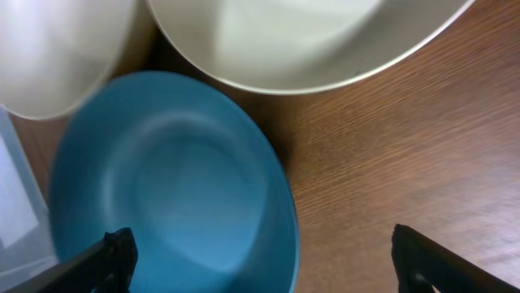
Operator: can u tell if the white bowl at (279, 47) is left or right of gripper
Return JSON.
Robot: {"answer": "right"}
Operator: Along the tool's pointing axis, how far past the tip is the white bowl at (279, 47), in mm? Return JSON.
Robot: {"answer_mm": 136}
